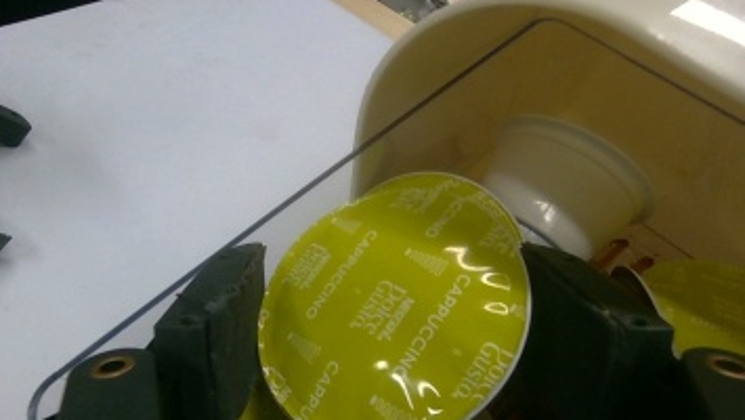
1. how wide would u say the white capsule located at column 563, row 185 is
3.0 centimeters
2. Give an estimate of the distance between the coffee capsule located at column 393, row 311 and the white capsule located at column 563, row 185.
7.2 centimeters
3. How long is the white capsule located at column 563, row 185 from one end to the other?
4.4 centimeters
